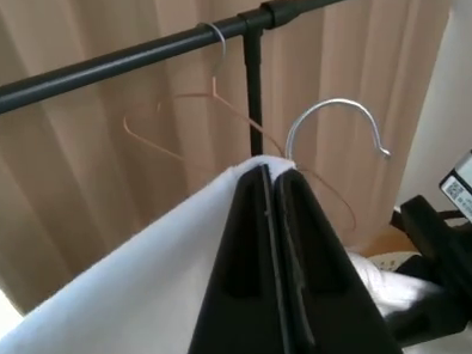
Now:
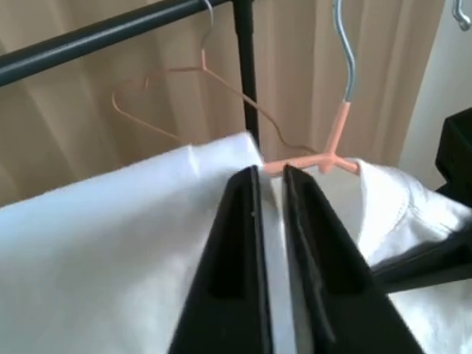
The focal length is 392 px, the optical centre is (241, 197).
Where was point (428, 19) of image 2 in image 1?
[425, 56]
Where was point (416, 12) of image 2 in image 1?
[413, 49]
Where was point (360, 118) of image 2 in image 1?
[360, 147]
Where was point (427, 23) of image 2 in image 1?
[424, 59]
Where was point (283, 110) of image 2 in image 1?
[286, 137]
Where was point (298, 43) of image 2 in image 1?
[301, 74]
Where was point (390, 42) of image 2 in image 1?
[389, 76]
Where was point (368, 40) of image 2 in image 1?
[368, 73]
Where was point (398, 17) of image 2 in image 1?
[396, 53]
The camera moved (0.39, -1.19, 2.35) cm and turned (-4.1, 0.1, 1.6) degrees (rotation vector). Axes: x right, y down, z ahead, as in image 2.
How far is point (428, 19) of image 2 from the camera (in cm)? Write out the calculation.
In image 1: (425, 56)
Lens distortion: small
Without the rotation = (425, 56) rotated by (4.1, -0.1, -1.6) degrees = (425, 18)
Shift in x = 425 − 428 = -3 px, too small to triangulate
Estimated depth ≈ 86.3 cm
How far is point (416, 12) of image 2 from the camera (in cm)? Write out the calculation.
In image 1: (413, 49)
Lens distortion: small
Without the rotation = (413, 49) rotated by (4.1, -0.1, -1.6) degrees = (413, 11)
Shift in x = 413 − 416 = -3 px, too small to triangulate
Estimated depth ≈ 82.1 cm
